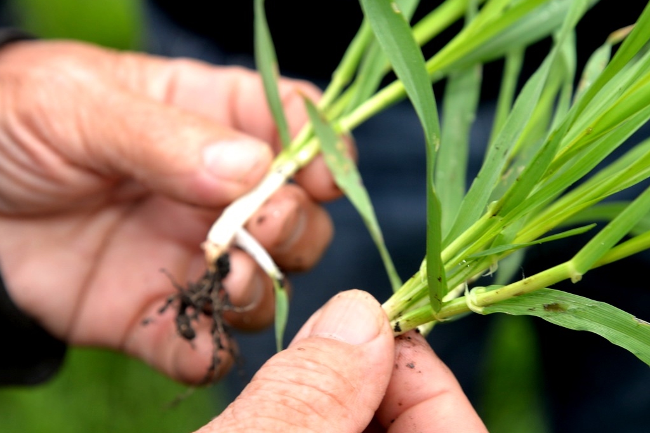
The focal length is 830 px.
Q1. Does point 14,333 sit beyond the 63 cm mark from the camera?
A: No B: Yes
A1. A: No

Q2. From this vantage point, how far off is point 29,400?
A: 38 cm B: 72 cm
A2. A: 38 cm

Q3. how far away is the clump of soil from the camera in this shot
A: 14 cm B: 7 cm C: 25 cm
A3. C: 25 cm

Q4. Does the gap between the lens and point 159,404 exceed 90 cm?
A: Yes B: No
A4. B: No

Q5. Estimate the distance that separates the clump of soil at pixel 205,306 and point 605,409.
A: 37 cm B: 17 cm
A5. B: 17 cm

